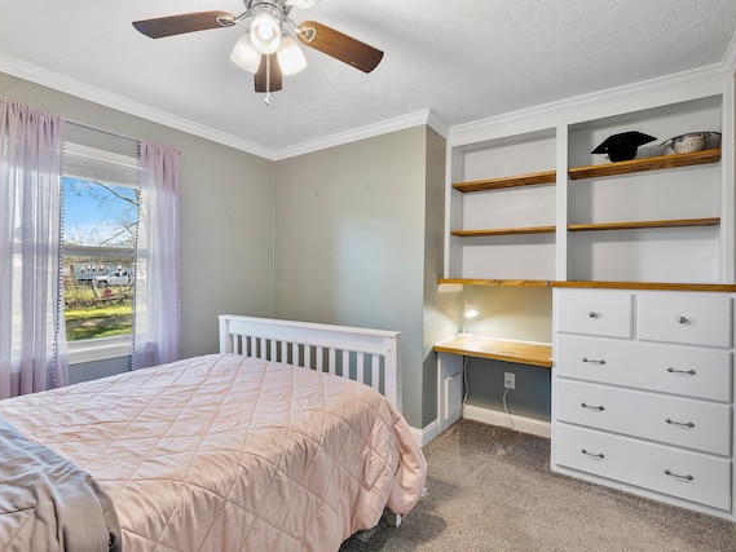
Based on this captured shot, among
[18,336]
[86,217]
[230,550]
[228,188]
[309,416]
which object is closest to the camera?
[230,550]

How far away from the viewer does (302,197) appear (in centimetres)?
342

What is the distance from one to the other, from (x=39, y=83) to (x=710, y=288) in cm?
378

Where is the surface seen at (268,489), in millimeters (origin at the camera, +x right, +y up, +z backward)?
(-309, -660, -1174)

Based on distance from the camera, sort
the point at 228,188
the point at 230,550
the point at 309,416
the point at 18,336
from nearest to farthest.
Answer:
the point at 230,550 → the point at 309,416 → the point at 18,336 → the point at 228,188

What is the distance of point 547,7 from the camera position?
65.8 inches

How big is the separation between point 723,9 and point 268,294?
337 centimetres

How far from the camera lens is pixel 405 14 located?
5.60ft

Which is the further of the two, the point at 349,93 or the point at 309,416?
the point at 349,93

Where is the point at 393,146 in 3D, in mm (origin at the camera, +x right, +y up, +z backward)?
(193, 977, -2886)

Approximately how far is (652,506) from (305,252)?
284cm

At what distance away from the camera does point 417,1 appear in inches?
64.1

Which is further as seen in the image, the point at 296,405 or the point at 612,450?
the point at 612,450

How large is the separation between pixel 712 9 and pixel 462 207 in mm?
1790

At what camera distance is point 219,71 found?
7.14 feet

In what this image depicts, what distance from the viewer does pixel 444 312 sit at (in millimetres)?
3042

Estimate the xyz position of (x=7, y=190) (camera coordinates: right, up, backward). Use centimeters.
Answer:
(-193, 46, -199)

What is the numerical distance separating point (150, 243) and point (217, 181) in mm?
798

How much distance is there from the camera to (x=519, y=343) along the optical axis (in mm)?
2955

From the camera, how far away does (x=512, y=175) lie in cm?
301

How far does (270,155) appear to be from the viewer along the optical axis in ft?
11.7

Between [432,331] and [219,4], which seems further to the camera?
[432,331]

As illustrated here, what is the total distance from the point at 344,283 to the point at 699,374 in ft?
7.41
